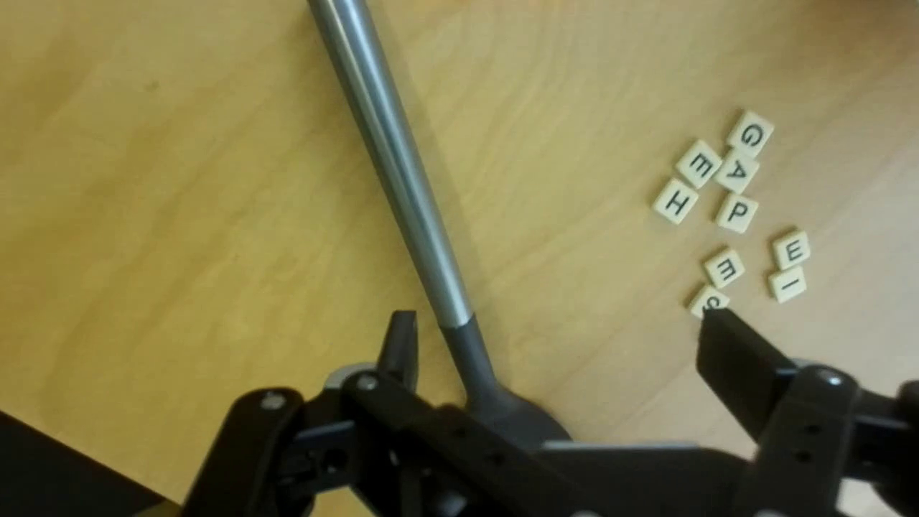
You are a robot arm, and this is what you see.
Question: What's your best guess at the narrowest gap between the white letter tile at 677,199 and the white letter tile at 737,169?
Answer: 12 millimeters.

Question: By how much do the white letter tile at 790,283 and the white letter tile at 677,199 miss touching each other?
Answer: 74 millimeters.

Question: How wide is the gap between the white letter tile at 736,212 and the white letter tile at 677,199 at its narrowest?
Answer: 19 millimeters.

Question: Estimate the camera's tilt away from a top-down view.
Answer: 23 degrees.

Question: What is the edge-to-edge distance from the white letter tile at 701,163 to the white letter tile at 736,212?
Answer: 18 millimeters.

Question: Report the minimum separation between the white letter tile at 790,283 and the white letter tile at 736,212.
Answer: 38 millimeters.

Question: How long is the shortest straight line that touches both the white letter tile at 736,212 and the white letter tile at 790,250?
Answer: 23 millimeters.

